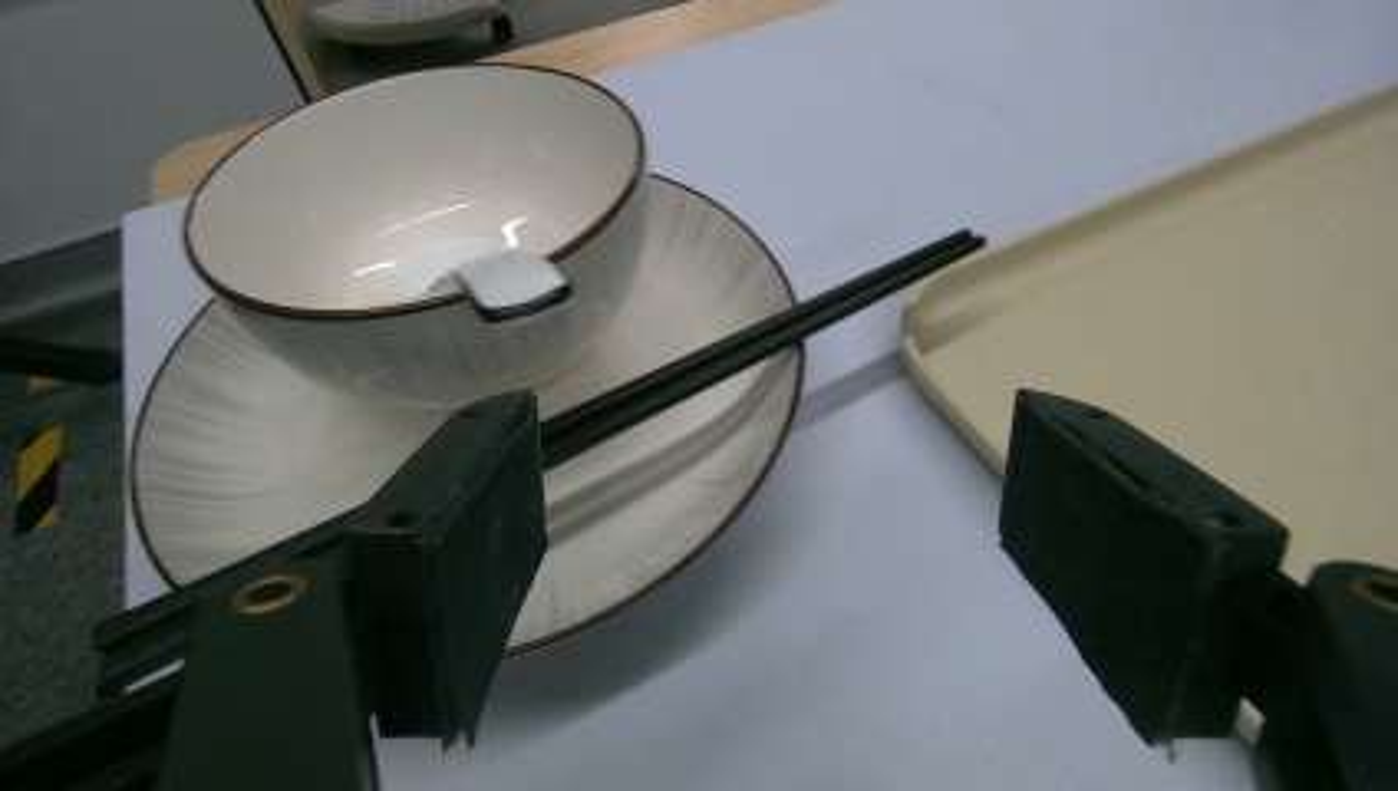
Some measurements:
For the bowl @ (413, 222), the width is 11 centimetres.
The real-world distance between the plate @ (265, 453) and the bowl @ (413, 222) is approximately 8 centimetres.
